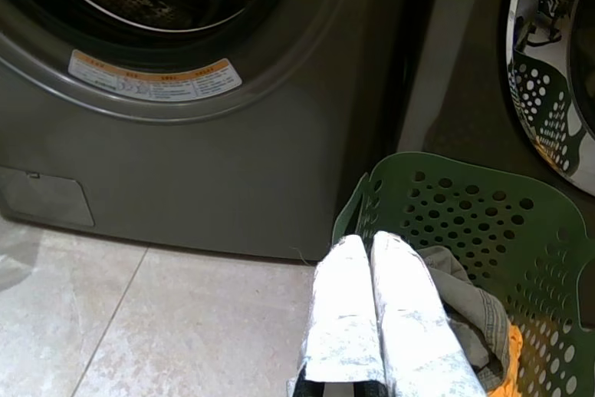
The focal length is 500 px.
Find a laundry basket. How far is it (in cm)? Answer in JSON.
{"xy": [491, 213], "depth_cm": 72.4}
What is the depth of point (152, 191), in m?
0.82
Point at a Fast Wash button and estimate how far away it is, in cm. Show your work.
Position in the image: (212, 81)
Edge pixels: (69, 73), (241, 83)
Span in the image = √((241 - 69)² + (83 - 73)²) = 172 px
Real span ≈ 24.0 cm
Depth = focal length × real span / span in the image = 500 × 24.0 / 172 = 69.8 cm
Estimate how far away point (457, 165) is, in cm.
68.3
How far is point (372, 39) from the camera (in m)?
0.60
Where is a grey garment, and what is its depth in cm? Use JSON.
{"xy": [477, 312], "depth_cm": 65.3}
